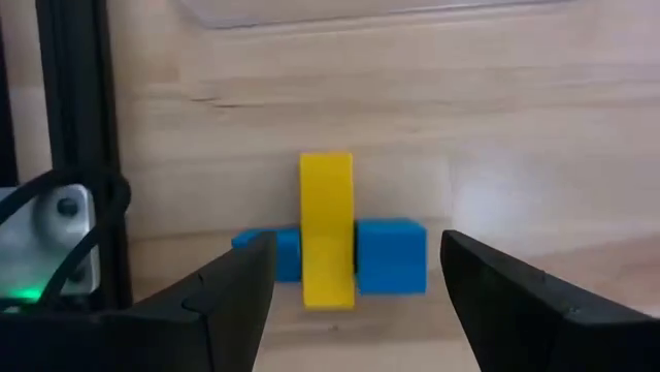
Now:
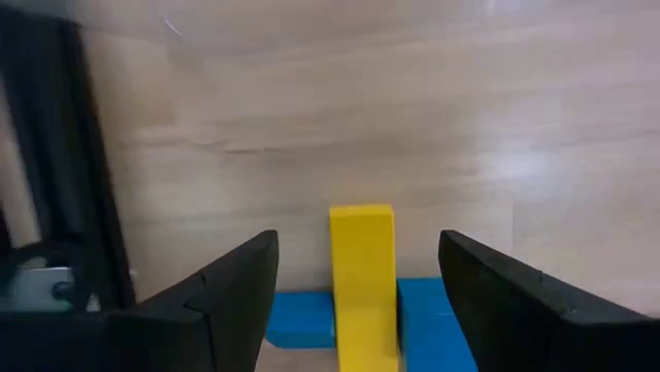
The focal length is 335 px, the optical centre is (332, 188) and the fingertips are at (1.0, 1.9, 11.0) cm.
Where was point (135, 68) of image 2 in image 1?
[149, 34]
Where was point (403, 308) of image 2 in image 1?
[360, 243]
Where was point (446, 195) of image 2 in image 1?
[396, 147]
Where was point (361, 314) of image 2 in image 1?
[324, 247]
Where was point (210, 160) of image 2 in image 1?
[204, 113]
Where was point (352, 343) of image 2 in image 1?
[314, 267]
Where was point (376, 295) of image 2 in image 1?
[337, 231]
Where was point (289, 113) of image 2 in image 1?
[273, 76]
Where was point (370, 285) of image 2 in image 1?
[332, 223]
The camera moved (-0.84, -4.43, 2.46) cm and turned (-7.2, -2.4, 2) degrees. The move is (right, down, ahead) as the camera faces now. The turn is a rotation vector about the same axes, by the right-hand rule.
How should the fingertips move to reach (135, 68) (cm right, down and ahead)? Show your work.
Same point in image 1: (149, 34)
Lens distortion: small
Corrected for the turn = (149, 34) rotated by (7.2, 2.4, -2) degrees = (149, -9)
Disparity in y = -9 - 68 = -77 px
Pixels from centre = -9 - 188 = -197 px
Depth = (focal length * move down - pixels from centre * move ahead) / disparity = (335 * (-4.43) - (-197) * 2.46) / (-77) = (-1484.05 - (-484.62)) / (-77) = -999.43 / (-77) = 13.0 cm
Right of the camera = (x - centre x) * depth / focal length = (135 - 332) * 13.0 / 335 = -7.6 cm
Down from the camera = (y - centre y) * depth / focal length = (68 - 188) * 13.0 / 335 = -4.7 cm
Offset = (right, down, depth) - fingertips = (-7.6, -4.7, 13.0) - (1.0, 1.9, 11.0) = (-8.6, -6.6, 2.0) cm
Would closing now pinch that exact spot? no
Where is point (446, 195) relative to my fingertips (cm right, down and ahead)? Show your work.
Same point in image 1: (396, 147)
Lens distortion: small
Corrected for the turn = (396, 147) rotated by (7.2, 2.4, -2) degrees = (410, 100)
Disparity in y = 100 - 195 = -95 px
Pixels from centre = 100 - 188 = -88 px
Depth = (focal length * move down - pixels from centre * move ahead) / disparity = (335 * (-4.43) - (-88) * 2.46) / (-95) = (-1484.05 - (-216.48)) / (-95) = -1267.57 / (-95) = 13.3 cm
Right of the camera = (x - centre x) * depth / focal length = (446 - 332) * 13.3 / 335 = 4.5 cm
Down from the camera = (y - centre y) * depth / focal length = (195 - 188) * 13.3 / 335 = 0.3 cm
Offset = (right, down, depth) - fingertips = (4.5, 0.3, 13.3) - (1.0, 1.9, 11.0) = (3.5, -1.6, 2.3) cm
Would closing now pinch that exact spot? no
